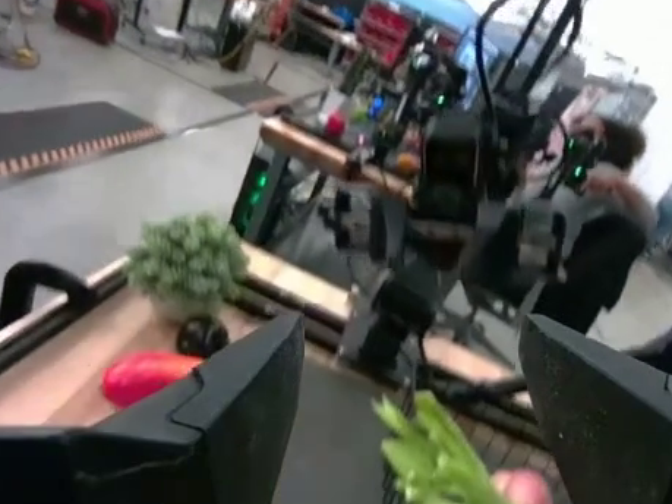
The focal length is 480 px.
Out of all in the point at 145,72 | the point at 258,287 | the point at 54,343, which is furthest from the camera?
the point at 145,72

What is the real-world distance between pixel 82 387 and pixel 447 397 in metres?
0.48

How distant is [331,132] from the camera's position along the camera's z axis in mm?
1903

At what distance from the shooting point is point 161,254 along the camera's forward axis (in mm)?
584

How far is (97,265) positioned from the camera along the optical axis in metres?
2.08

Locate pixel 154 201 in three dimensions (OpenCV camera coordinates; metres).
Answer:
(-0.997, -0.279, 2.715)

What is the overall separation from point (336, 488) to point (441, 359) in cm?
33.6

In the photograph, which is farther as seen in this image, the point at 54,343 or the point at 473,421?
the point at 473,421

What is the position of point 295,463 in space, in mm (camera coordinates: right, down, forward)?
(-45, 235, 530)

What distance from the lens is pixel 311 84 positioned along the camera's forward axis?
5.57 meters

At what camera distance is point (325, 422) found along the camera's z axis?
595mm

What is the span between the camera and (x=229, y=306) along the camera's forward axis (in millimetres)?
722

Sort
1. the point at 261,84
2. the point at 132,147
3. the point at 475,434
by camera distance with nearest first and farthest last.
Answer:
the point at 475,434
the point at 132,147
the point at 261,84

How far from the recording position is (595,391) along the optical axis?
7.3 centimetres

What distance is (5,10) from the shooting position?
3.83 m

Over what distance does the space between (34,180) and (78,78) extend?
1792mm

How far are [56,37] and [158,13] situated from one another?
1.27 meters

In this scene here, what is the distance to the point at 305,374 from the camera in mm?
659

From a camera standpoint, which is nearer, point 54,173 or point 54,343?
point 54,343

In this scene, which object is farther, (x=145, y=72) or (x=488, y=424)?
(x=145, y=72)

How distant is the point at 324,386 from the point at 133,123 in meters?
3.37

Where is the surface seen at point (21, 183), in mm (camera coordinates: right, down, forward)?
(-1483, -322, 2364)

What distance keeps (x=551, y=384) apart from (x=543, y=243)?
1.033ft
